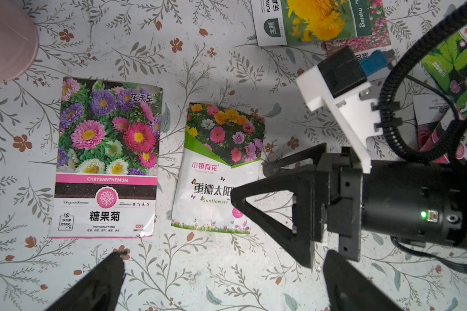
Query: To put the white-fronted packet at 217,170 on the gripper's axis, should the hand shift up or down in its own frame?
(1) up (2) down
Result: (2) down
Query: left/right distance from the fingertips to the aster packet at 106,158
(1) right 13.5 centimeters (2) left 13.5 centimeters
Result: (2) left 13.5 centimeters
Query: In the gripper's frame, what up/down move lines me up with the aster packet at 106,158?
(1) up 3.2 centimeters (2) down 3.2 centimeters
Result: (2) down 3.2 centimeters
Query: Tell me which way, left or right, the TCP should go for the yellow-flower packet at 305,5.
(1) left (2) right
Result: (2) right
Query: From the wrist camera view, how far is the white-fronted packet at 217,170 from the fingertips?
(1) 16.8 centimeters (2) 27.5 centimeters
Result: (1) 16.8 centimeters
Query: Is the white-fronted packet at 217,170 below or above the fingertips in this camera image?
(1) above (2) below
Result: (1) above
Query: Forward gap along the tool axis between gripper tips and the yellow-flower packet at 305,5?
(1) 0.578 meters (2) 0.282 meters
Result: (2) 0.282 meters
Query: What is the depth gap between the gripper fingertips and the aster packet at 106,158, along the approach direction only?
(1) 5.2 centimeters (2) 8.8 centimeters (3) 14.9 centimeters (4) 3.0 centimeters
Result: (3) 14.9 centimeters
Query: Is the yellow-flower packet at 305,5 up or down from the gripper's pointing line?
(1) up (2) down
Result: (1) up
